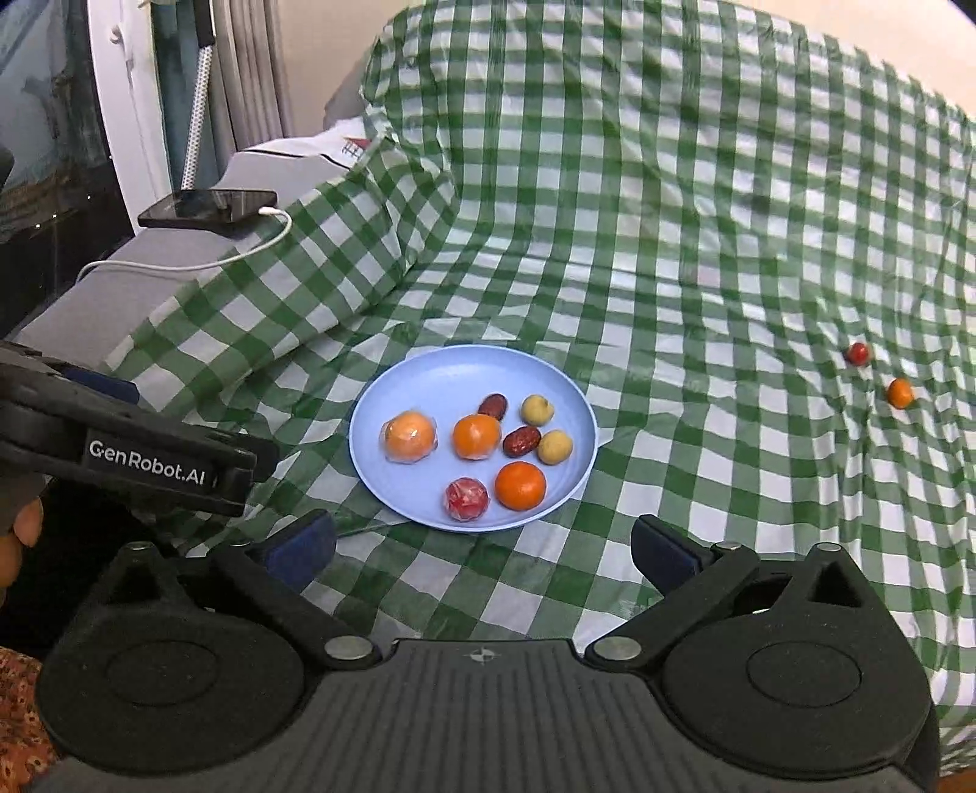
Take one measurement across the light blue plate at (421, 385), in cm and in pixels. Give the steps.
True span: about 19.9 cm
Opposite edges: (349, 444), (596, 432)
Apparent span = sqrt((596 - 349)^2 + (444 - 432)^2) = 247 px
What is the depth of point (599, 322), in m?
0.508
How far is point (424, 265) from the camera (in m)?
0.601
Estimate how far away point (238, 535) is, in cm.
29.3
